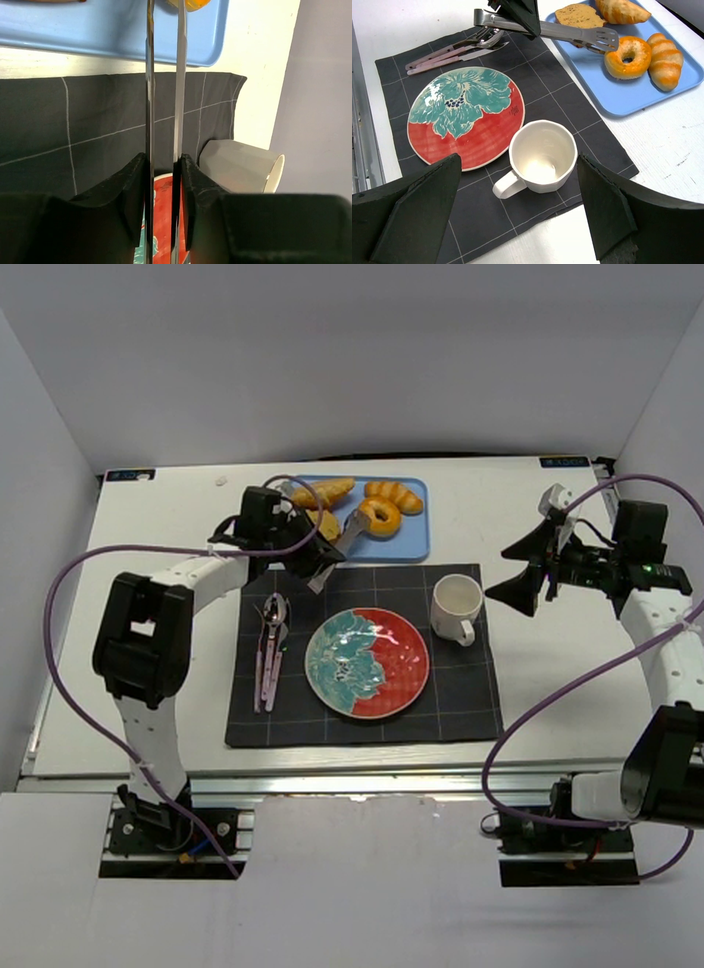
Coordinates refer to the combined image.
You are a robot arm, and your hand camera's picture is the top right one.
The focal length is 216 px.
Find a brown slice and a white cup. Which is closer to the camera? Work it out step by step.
Brown slice: pixel (581, 16), depth ~ 47.5 cm
White cup: pixel (542, 157), depth ~ 34.2 cm
Depths: 34.2 < 47.5
Answer: white cup
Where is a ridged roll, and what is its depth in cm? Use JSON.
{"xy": [665, 60], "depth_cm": 39.8}
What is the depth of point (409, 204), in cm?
7.9
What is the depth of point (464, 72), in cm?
43.8
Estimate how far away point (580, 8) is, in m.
0.485
